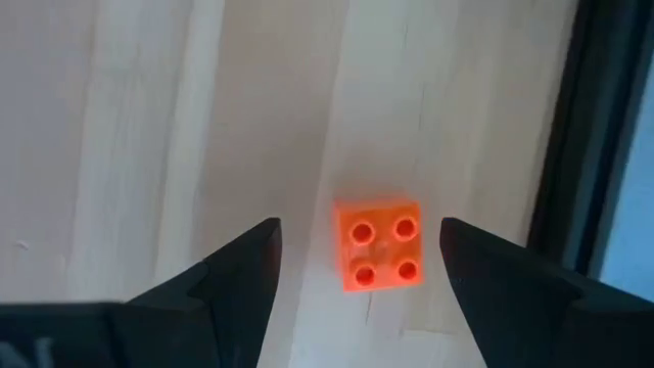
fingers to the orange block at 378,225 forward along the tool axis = 13 millimeters
